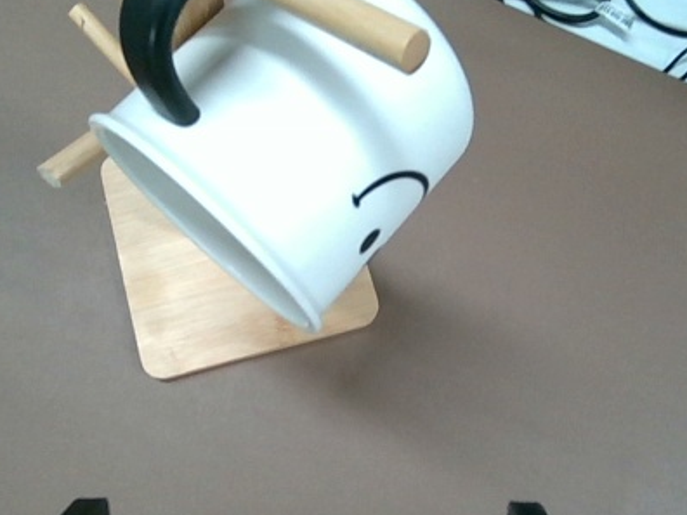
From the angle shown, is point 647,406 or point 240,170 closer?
point 240,170

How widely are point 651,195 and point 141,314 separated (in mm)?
372

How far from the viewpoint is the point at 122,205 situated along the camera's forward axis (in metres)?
0.460

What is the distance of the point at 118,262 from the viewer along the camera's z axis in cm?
45.8

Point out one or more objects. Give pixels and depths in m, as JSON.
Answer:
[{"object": "stand", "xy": [189, 299], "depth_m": 0.446}]

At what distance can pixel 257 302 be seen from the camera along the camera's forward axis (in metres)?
0.448

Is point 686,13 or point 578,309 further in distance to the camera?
point 686,13

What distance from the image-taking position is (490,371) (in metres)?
0.453

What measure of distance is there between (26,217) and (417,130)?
36.0 cm

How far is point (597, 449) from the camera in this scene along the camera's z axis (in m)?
0.443

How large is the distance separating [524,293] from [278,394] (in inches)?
7.24

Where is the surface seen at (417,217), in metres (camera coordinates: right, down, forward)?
(0.052, -0.028, 0.479)

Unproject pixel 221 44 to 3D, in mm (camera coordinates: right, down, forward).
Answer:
(-33, -58, 185)

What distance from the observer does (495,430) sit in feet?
1.453

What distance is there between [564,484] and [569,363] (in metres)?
0.081

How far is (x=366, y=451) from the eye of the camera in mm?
435

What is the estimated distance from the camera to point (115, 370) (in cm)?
43.9

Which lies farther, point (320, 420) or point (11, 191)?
point (11, 191)
